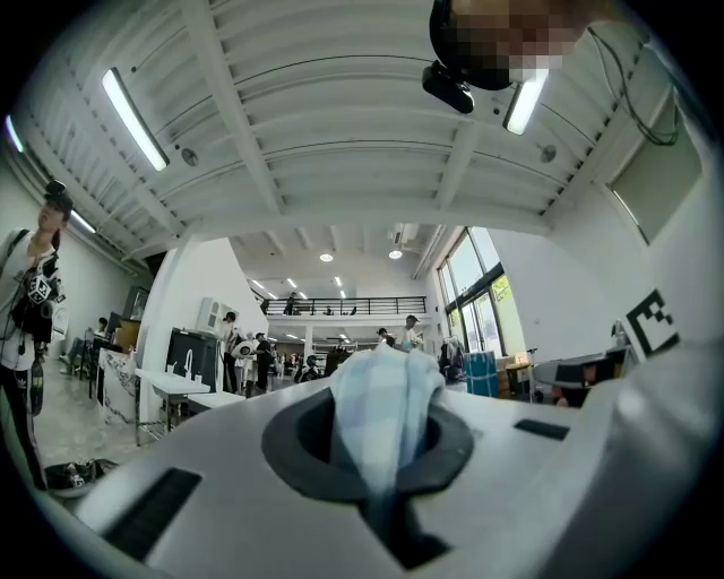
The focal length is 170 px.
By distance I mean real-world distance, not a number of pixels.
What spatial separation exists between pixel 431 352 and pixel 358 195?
289.62 inches

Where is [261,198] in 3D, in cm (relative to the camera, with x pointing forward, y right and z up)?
(180.5, -124.2, 113.3)

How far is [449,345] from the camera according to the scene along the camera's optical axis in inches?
207.66

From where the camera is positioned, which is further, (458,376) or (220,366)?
(458,376)

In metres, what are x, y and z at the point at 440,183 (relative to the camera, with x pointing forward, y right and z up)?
(1.698, 0.909, 1.227)

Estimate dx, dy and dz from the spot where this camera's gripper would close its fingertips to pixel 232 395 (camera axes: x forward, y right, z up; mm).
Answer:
(1105, -1210, -931)

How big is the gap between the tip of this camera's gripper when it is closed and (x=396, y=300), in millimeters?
7798

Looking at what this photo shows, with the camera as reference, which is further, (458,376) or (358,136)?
(458,376)

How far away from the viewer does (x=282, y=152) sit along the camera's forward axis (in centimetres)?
133.8

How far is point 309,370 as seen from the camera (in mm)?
2911

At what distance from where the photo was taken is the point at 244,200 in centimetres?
180.0

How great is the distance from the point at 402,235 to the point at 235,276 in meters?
5.56

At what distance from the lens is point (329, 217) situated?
6.168 feet

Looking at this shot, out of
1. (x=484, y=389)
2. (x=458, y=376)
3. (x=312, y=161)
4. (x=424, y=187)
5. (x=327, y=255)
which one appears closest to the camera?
(x=312, y=161)

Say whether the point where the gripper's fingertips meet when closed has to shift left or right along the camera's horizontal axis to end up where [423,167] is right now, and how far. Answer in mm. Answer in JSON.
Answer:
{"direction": "right", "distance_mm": 651}

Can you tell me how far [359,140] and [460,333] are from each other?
20.275 ft

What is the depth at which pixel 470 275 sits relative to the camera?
500.6 centimetres

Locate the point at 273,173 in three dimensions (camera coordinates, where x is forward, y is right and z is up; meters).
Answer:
(1.550, -0.976, 1.278)

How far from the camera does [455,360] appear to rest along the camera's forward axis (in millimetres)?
4958

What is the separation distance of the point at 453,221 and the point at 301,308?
6989 mm

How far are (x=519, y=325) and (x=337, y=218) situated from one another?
425.9cm

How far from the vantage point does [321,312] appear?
7.57 m

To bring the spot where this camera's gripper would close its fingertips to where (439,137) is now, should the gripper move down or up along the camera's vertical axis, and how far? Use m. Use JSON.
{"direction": "up", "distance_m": 1.501}

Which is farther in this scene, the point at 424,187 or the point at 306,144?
the point at 424,187

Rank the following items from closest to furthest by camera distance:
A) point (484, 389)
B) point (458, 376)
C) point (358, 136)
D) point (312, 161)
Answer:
point (358, 136)
point (312, 161)
point (484, 389)
point (458, 376)

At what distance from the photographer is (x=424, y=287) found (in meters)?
7.87

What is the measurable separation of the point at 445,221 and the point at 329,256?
19.484 ft
